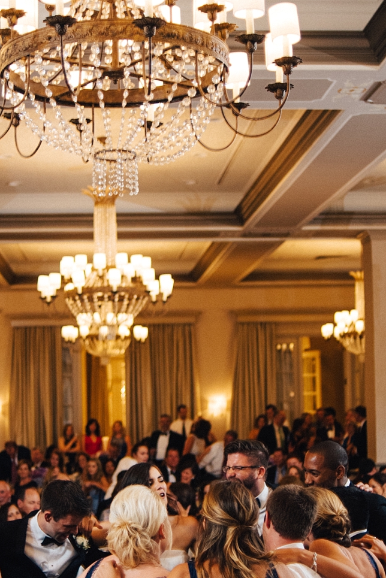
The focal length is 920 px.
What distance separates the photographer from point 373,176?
10.8 metres

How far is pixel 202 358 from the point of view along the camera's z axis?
1785 cm

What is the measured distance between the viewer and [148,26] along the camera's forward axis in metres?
3.40

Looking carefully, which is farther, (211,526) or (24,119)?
(24,119)

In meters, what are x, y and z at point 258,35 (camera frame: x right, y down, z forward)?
(0.26, -1.03, 3.81)

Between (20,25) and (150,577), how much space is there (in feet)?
8.19

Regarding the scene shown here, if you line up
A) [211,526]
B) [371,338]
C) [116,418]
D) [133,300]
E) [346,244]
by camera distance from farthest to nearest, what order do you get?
1. [116,418]
2. [346,244]
3. [371,338]
4. [133,300]
5. [211,526]

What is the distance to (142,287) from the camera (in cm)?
964

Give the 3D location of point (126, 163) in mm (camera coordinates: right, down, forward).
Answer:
(-359, -679, 5028)

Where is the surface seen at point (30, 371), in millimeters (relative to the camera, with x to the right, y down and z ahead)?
(-3116, 1584, 17542)

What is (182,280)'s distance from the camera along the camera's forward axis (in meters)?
17.3

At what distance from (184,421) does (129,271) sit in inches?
291

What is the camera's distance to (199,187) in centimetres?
1124

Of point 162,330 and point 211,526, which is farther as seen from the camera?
point 162,330

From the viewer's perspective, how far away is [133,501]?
2.83 metres

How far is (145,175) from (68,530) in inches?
295

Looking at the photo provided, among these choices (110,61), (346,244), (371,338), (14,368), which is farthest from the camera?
(14,368)

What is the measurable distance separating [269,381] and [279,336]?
36.2 inches

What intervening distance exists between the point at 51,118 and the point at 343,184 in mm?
3126

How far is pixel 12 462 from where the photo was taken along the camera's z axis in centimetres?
1399

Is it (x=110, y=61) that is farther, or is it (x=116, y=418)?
(x=116, y=418)

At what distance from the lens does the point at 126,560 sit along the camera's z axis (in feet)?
9.15

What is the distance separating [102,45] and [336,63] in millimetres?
3102
